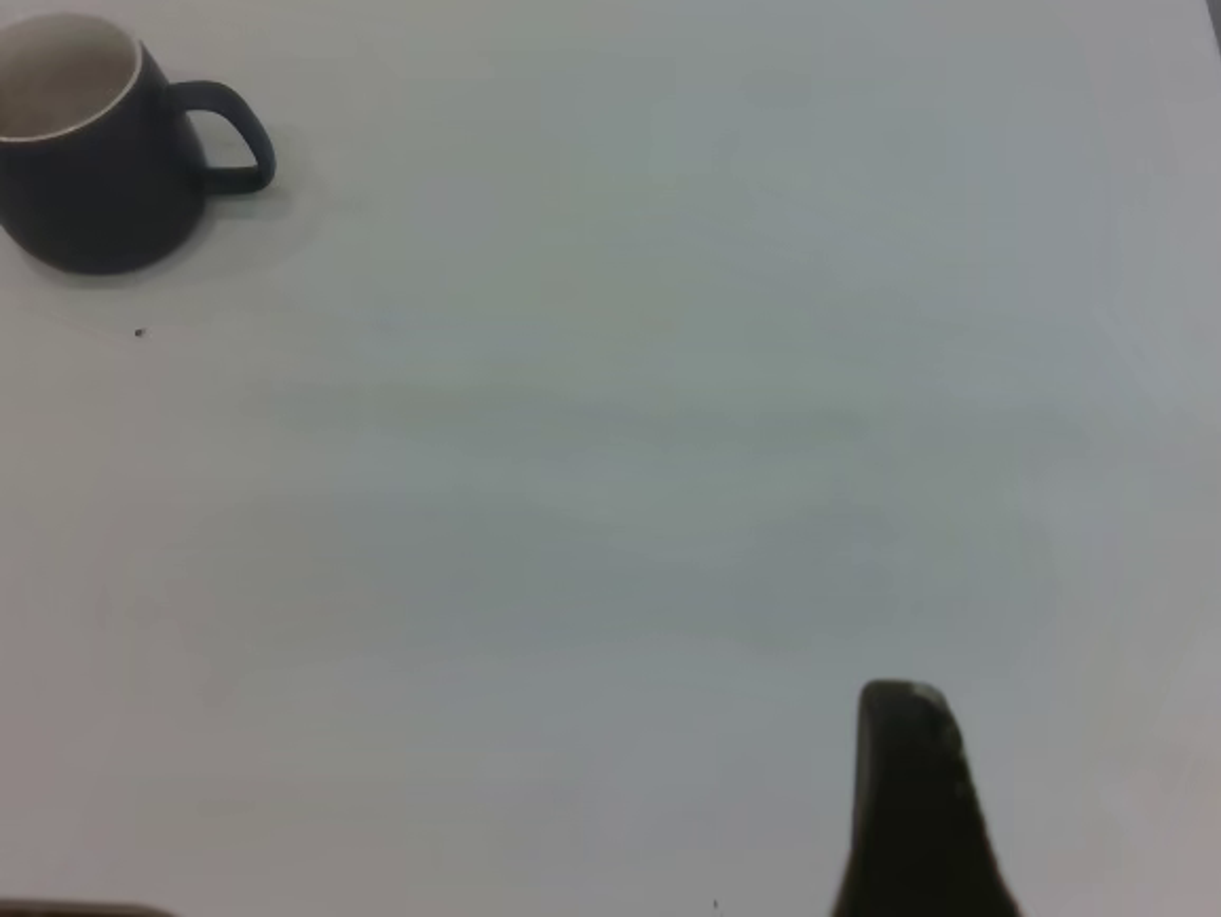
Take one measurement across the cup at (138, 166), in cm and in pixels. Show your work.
Actual size ≈ 10.3 cm
Edge pixels: (138, 41), (138, 267)
Size in the image = 267 - 41 = 226 px
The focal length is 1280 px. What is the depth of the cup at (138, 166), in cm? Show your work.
Depth = focal length × actual size / size in the image = 1280 × 10.3 / 226 = 58.3 cm
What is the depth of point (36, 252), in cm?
57.9
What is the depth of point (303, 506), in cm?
53.0
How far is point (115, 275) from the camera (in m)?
0.593
